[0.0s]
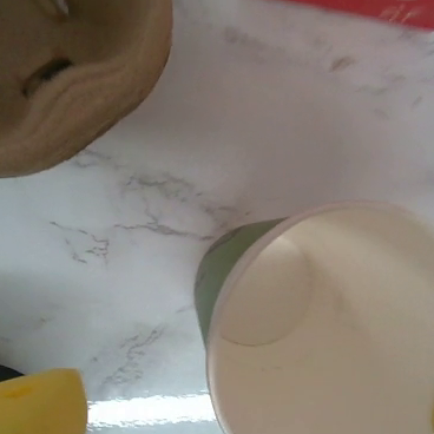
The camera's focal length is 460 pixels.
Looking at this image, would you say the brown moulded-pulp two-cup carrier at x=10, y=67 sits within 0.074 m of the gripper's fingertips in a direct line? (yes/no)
no
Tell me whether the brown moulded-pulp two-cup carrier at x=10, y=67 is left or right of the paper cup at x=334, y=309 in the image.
left
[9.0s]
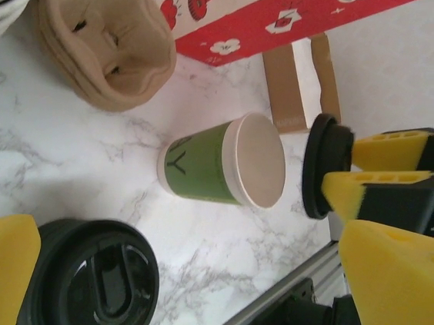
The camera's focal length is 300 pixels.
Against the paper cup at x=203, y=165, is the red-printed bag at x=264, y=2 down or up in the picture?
up
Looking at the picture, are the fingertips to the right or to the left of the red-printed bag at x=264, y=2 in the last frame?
left
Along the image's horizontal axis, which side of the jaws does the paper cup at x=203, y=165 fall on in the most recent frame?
right
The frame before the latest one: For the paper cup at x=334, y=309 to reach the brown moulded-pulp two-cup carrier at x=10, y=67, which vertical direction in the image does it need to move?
up
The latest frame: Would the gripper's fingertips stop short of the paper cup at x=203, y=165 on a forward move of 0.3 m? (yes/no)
no
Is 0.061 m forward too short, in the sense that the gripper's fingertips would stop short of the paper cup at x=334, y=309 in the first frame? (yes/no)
yes
